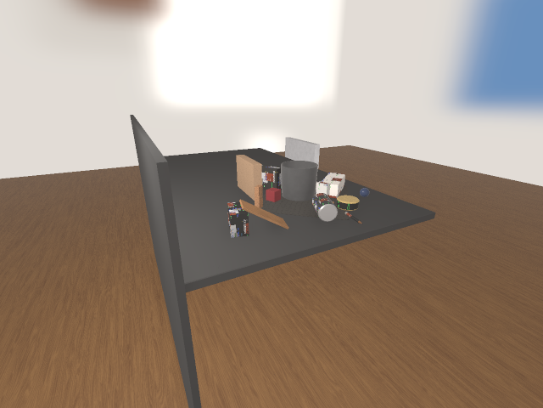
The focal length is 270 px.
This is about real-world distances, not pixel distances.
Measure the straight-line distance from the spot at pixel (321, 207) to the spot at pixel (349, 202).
About 16.0 cm.
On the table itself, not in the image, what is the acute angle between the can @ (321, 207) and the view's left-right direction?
About 87 deg.
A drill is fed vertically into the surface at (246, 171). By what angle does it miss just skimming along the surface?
About 0 deg.
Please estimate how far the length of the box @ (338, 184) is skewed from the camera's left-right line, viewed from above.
About 67 deg.
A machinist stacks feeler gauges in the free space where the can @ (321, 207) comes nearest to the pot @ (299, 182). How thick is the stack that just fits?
About 8.6 cm.
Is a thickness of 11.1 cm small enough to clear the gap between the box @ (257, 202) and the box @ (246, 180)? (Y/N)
N.
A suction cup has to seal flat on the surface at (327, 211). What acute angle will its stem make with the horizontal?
About 1 deg.
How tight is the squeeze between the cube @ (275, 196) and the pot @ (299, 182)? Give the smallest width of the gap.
About 1.9 cm.
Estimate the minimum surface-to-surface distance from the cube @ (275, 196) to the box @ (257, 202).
About 6.7 cm.
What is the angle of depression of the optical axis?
About 21 deg.
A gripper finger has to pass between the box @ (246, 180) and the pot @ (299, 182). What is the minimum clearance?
About 8.7 cm.
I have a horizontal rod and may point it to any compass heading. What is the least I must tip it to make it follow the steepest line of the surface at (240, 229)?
About 90 deg.
